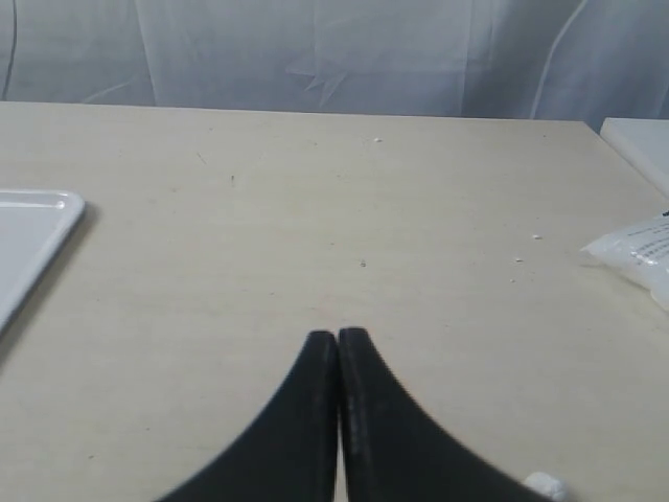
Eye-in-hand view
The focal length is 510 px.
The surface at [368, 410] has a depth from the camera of 8 cm.
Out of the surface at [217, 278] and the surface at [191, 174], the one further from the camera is the surface at [191, 174].
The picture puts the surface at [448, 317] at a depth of 37 cm.
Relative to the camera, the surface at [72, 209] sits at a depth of 45 cm.
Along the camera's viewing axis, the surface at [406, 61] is 73 cm out.
